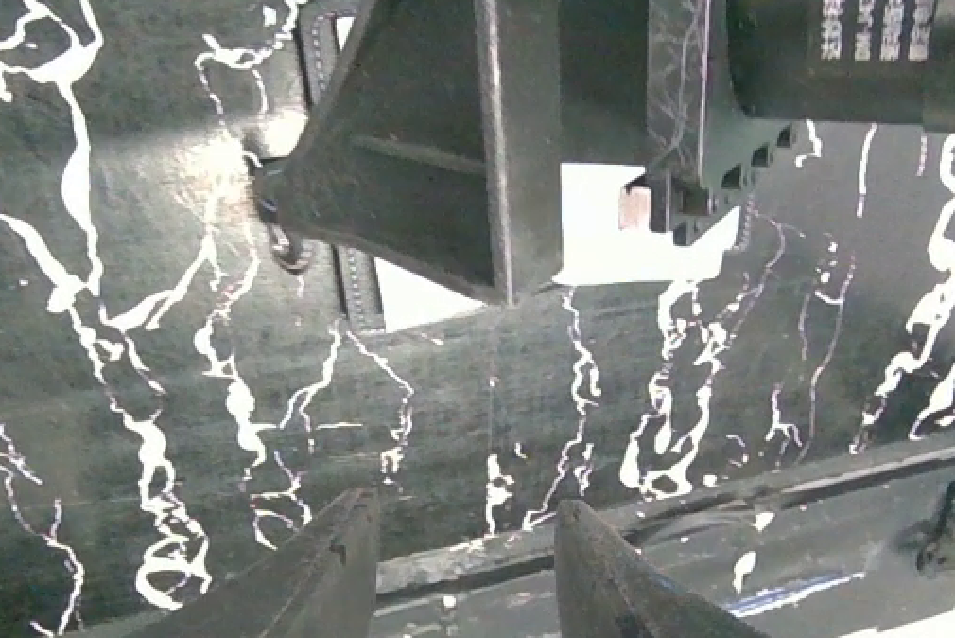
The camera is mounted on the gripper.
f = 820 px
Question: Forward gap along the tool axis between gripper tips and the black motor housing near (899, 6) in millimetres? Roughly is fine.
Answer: 47 mm.

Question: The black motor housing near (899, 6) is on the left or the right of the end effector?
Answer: Right.

